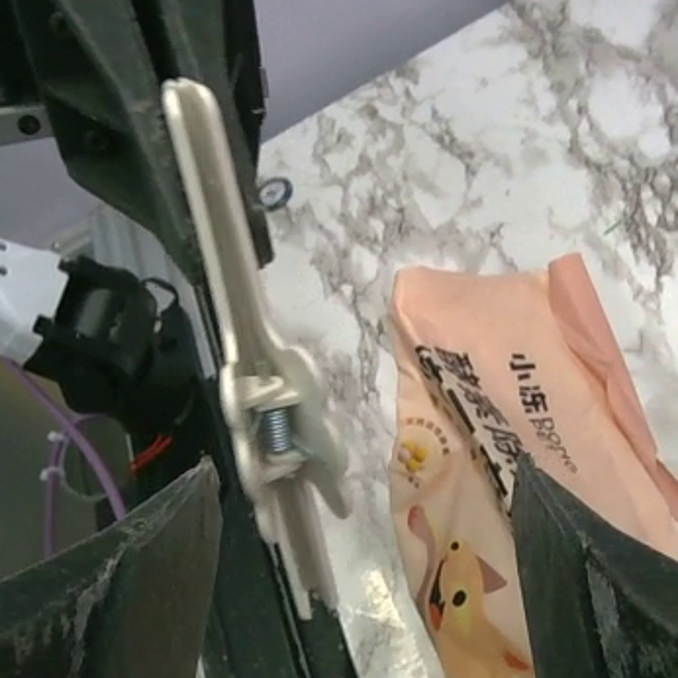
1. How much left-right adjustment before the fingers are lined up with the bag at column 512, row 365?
My estimate is 6.4cm right.
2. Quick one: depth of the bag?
I'd estimate 37.9cm.
